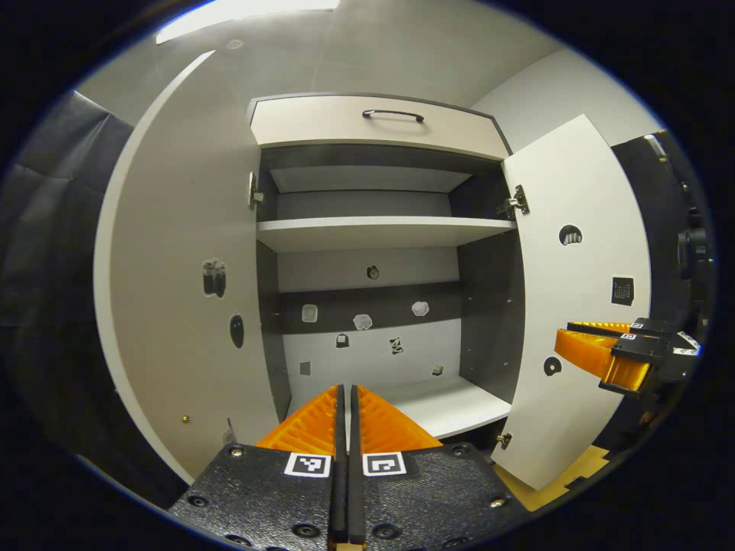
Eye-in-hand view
Q1. What's the distance to point x=162, y=390 from the camera position?
A1. 8.6 cm

Q2. Please compute the straight-line distance between point x=162, y=390 and point x=261, y=133.
A2. 42.6 cm

Q3. What depth would a depth sensor at the camera report for point x=349, y=169?
A3. 49.5 cm

Q4. How much distance separates the camera from point x=452, y=256?
A4. 66.6 cm

Q5. Is it more than 100 cm from the camera to point x=338, y=183? Return a boolean.
A5. false

Q6. Work out how far point x=261, y=133 is from the camera's viewpoint.
A6. 32.2 cm

Q7. Please tell me the depth of point x=241, y=294 as seen from the camera.
A7. 25.5 cm

Q8. From this vantage point, how far off is point x=467, y=150?
A8. 38.9 cm

